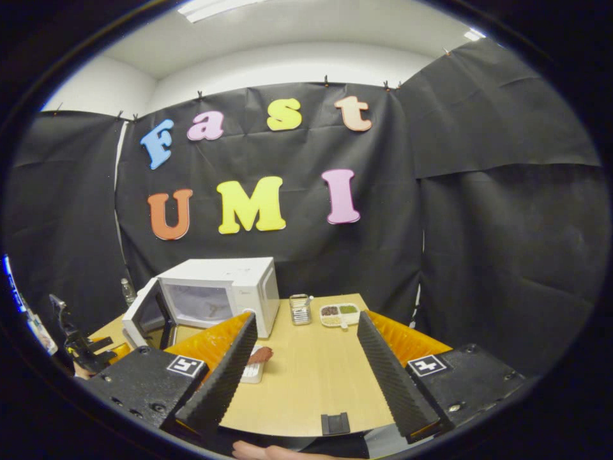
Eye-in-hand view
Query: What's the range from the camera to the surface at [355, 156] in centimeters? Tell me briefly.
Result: 102.9cm.
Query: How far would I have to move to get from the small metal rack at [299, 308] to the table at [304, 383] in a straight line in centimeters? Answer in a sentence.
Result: The distance is about 40.5cm.
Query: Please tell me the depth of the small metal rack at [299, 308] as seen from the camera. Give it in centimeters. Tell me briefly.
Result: Roughly 78.1cm.
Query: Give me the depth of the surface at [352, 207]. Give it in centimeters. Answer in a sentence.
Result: Its depth is about 106.0cm.
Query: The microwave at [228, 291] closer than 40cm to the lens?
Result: No.
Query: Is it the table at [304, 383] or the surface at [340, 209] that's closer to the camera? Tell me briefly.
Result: The table at [304, 383], I think.
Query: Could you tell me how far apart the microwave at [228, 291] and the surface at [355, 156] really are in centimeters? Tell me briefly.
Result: Approximately 94.9cm.
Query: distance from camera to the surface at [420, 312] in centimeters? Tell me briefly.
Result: Estimated at 100.6cm.
